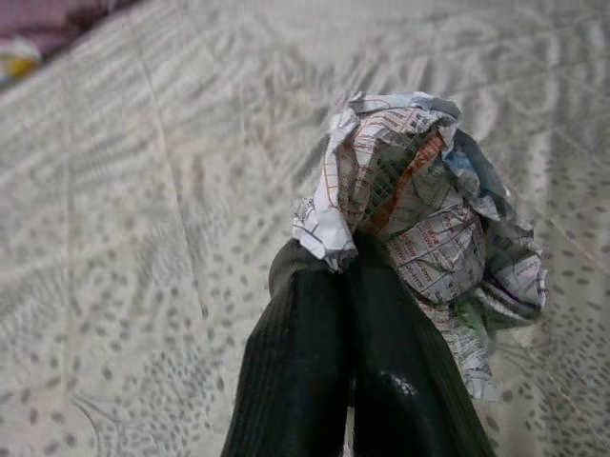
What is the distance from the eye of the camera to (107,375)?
25.3cm

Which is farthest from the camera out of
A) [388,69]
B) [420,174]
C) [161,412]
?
[388,69]

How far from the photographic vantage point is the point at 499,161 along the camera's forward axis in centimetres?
36.7

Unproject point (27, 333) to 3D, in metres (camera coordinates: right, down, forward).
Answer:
(-0.197, 0.076, 0.276)

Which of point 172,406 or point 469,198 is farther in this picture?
point 172,406

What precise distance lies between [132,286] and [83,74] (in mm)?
371

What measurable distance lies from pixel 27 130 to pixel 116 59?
0.550 feet

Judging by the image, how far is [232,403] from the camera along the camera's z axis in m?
0.238

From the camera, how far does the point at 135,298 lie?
288mm

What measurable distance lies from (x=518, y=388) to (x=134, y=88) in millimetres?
505

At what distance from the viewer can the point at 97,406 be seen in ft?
0.790

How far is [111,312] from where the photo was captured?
11.08 inches

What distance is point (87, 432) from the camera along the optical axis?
0.760 ft

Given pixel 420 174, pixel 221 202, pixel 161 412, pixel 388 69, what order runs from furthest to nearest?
pixel 388 69
pixel 221 202
pixel 161 412
pixel 420 174

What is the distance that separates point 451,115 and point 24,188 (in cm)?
41.5

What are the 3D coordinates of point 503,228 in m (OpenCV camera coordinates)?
(0.057, 0.001, 0.111)

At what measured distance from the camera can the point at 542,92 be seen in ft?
1.428

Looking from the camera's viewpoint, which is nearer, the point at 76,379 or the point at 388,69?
the point at 76,379

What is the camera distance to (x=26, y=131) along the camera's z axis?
1.437ft

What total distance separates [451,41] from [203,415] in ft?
1.739

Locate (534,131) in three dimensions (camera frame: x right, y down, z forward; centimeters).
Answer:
(23.3, -9.6, 39.2)

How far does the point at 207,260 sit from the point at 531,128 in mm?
348

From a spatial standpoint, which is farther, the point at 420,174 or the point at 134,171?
the point at 134,171
